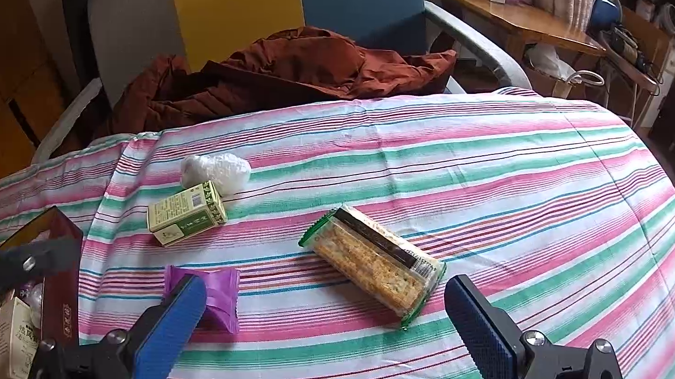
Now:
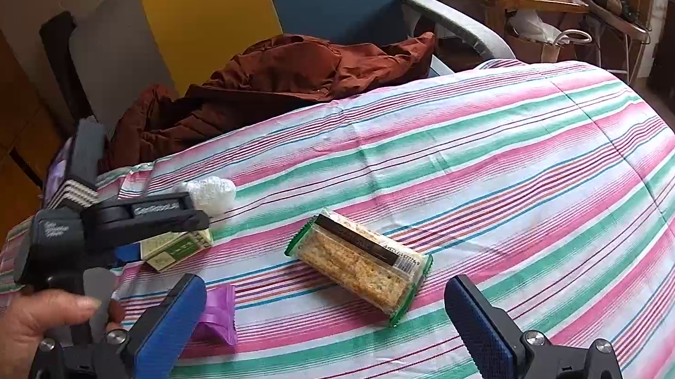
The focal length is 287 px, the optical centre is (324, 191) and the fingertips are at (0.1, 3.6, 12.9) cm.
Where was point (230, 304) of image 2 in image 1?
[233, 289]
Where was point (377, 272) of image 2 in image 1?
[394, 273]
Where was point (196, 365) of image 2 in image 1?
[190, 350]
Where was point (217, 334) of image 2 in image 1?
[218, 319]
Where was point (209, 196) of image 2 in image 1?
[223, 174]
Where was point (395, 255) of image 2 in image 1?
[414, 258]
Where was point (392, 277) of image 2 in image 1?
[409, 280]
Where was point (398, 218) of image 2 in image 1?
[415, 224]
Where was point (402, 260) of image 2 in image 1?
[419, 264]
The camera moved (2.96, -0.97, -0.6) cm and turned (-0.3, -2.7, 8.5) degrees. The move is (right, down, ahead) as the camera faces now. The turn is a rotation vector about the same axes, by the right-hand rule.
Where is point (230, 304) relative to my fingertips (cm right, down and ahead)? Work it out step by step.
Match in image 1: (233, 289)
Lens distortion: too large to triangulate
Estimated depth ≈ 21.6 cm
Right of the camera ≈ -7.8 cm
Down from the camera ≈ 9.4 cm
Offset = (right, down, depth) - fingertips = (-7.8, 9.4, 21.6) - (0.1, 3.6, 12.9) = (-7.9, 5.8, 8.7) cm
Between the fingers? no
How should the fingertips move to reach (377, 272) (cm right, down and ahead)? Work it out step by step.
Match in image 1: (394, 273)
Lens distortion: small
Without the rotation = (394, 273) rotated by (0.3, 2.7, -8.5) degrees = (420, 260)
Disparity in x = 420 - 377 = 43 px
Pixels from centre = 420 - 324 = 96 px
Depth = (focal length · move right - pixels from centre · move ahead) / disparity = (287 · 2.96 - 96 · (-0.6)) / 43 = (849.52 - (-57.6)) / 43 = 907.12 / 43 = 21.1 cm
Right of the camera ≈ 4.0 cm
Down from the camera ≈ 6.2 cm
Offset = (right, down, depth) - fingertips = (4.0, 6.2, 21.1) - (0.1, 3.6, 12.9) = (3.9, 2.6, 8.2) cm
Between the fingers? no
